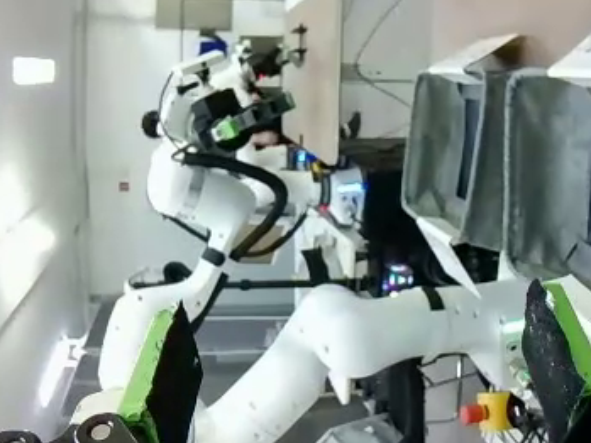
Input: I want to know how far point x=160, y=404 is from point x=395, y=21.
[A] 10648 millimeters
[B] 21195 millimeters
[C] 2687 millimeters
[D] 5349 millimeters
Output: [C] 2687 millimeters
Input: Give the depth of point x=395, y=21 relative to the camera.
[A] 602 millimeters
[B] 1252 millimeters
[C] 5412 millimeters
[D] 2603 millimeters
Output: [D] 2603 millimeters
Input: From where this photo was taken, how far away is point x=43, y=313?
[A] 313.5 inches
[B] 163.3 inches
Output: [B] 163.3 inches
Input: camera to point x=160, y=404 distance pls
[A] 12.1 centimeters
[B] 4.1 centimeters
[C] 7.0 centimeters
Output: [A] 12.1 centimeters
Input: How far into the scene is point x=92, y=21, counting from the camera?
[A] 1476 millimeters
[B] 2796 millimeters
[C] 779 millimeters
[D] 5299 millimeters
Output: [D] 5299 millimeters
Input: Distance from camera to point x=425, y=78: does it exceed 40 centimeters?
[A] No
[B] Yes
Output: [B] Yes
